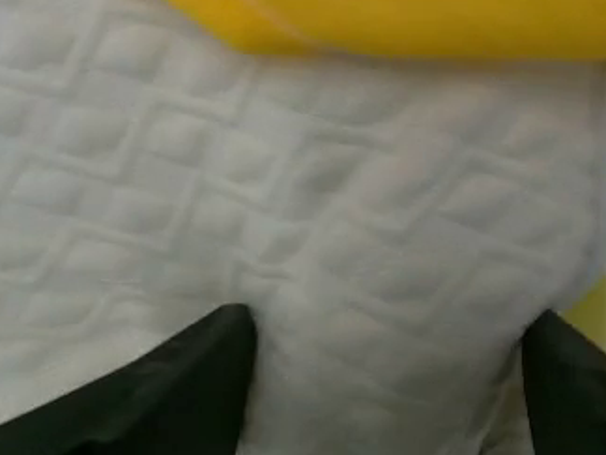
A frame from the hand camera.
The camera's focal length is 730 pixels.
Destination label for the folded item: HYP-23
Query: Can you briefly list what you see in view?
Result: White textured material, yellow material, two dark gripper fingers
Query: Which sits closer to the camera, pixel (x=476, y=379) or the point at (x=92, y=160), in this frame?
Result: pixel (x=476, y=379)
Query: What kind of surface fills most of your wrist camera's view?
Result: Soft, white textured fabric-like material
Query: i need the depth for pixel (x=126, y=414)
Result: 9.5 cm
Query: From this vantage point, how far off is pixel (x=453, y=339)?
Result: 12.3 cm
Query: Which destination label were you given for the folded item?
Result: The destination label for the folded item is HYP-23.
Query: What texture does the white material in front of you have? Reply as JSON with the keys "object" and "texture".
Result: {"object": "white material", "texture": "raised quilted pattern with zigzag lines"}
